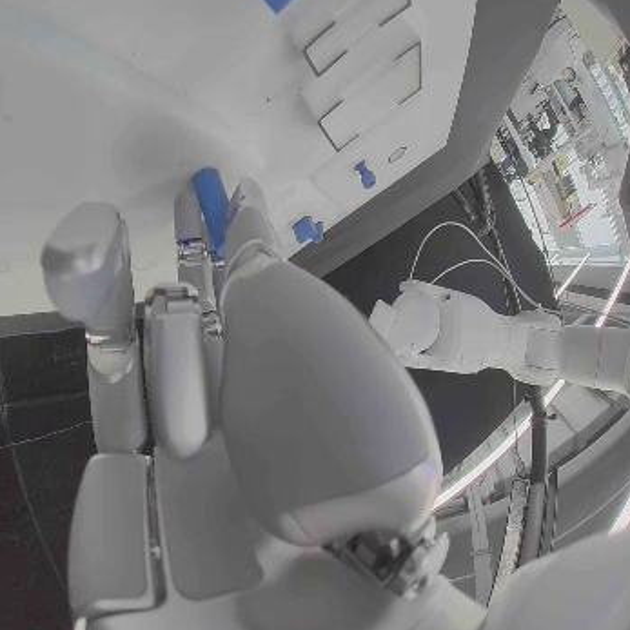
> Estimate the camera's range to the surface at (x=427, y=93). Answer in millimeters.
about 158 mm
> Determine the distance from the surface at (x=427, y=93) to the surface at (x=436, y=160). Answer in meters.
about 0.203 m
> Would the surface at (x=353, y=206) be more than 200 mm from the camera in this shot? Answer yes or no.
yes
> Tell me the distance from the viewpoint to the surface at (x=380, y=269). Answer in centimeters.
about 80.9 cm
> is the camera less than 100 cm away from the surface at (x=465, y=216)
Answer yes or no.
yes
